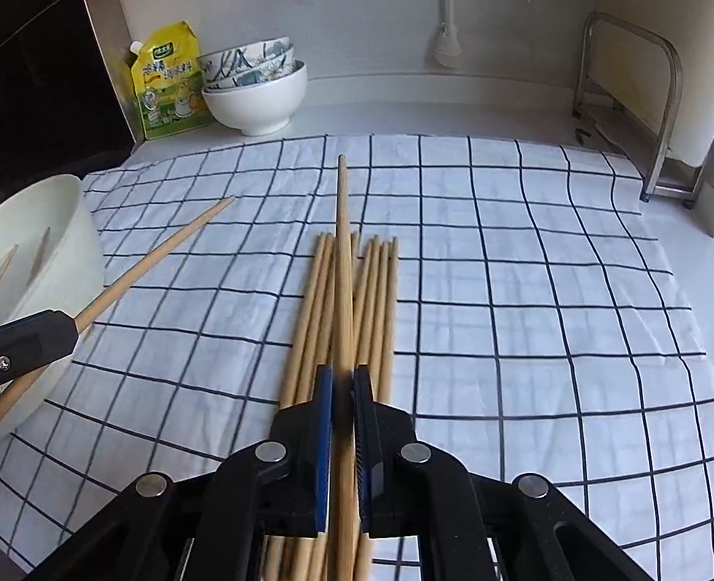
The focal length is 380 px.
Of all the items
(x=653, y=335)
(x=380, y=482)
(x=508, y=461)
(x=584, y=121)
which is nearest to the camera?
(x=380, y=482)

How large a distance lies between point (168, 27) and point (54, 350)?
0.54 m

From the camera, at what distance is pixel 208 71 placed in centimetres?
35.6

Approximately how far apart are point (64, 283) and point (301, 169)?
0.24 m

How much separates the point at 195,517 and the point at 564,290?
9.87 inches

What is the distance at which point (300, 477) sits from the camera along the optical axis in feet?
0.23

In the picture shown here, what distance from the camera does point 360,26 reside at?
1.354 ft

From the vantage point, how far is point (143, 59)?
1.427 ft

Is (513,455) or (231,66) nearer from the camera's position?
(513,455)

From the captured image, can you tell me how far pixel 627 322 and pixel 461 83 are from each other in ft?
1.27

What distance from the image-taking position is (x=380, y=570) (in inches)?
5.36

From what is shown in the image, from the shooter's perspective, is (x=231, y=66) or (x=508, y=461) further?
(x=231, y=66)

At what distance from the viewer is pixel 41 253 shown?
0.29 metres

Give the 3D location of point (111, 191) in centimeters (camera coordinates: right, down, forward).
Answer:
(-31.0, -12.8, 39.4)

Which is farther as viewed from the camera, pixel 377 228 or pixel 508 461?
pixel 377 228

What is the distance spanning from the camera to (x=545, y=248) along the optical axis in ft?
0.86

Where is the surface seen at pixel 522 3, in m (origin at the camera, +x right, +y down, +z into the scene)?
(0.219, -0.369, 0.348)

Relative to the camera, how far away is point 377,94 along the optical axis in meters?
0.48

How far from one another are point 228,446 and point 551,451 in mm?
173

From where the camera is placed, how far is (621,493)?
14.0 cm

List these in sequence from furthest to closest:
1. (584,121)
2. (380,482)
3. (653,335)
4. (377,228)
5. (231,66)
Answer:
(584,121), (231,66), (377,228), (653,335), (380,482)

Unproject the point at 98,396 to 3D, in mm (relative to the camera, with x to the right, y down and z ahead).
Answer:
(-175, 73, 206)

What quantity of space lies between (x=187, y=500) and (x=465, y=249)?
0.25 metres
